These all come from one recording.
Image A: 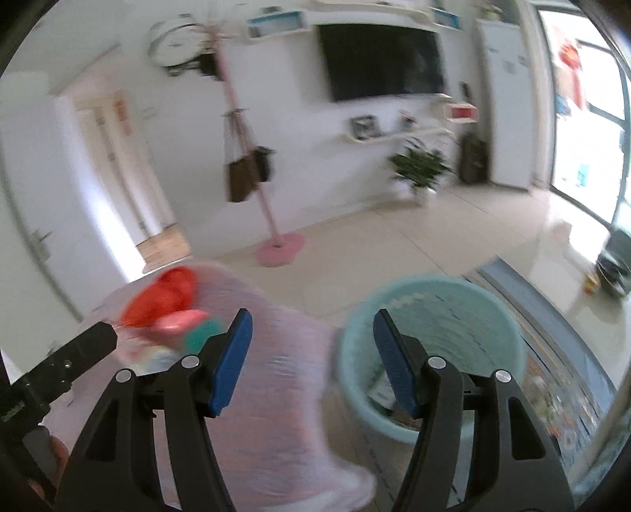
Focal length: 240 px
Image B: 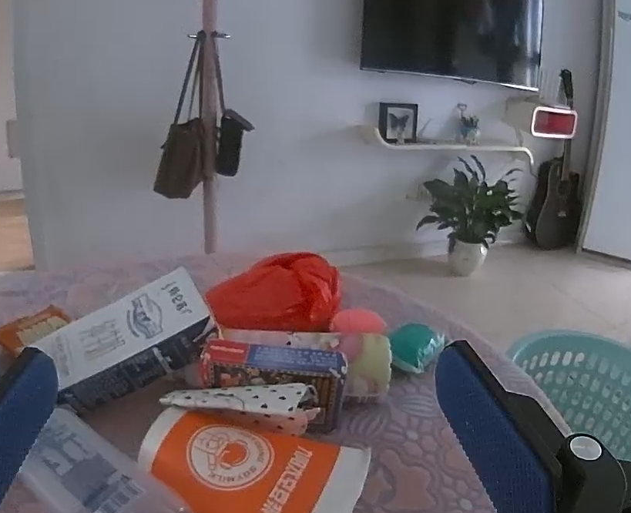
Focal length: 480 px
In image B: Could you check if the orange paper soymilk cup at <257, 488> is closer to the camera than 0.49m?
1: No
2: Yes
2
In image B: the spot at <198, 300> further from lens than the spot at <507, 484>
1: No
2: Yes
2
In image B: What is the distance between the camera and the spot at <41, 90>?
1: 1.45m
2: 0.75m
1
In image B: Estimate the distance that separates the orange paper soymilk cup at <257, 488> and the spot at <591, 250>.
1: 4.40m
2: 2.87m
2
